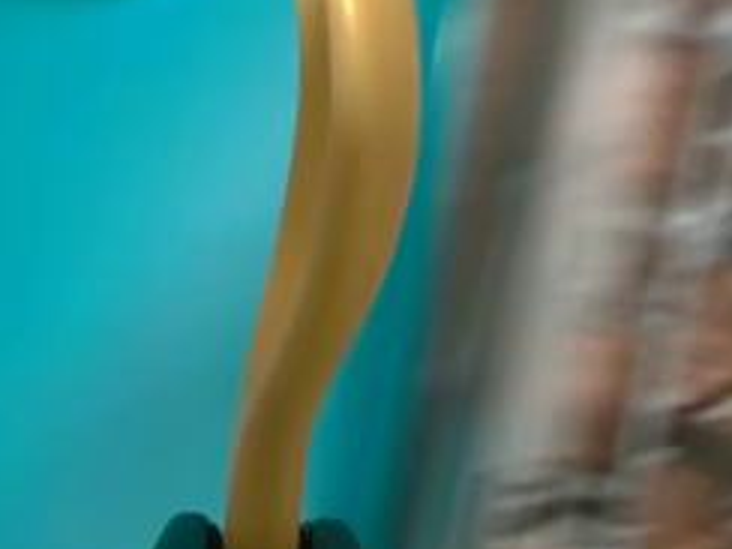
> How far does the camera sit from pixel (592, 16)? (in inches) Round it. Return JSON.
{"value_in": 10}
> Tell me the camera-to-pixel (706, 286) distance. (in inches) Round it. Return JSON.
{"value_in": 11}
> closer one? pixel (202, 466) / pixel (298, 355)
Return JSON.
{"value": "pixel (298, 355)"}
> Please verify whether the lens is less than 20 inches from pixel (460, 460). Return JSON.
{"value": true}
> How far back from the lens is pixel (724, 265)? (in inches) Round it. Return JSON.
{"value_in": 10}
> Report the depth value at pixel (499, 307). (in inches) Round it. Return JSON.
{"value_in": 10}
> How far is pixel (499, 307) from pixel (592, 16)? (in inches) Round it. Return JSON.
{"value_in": 3}
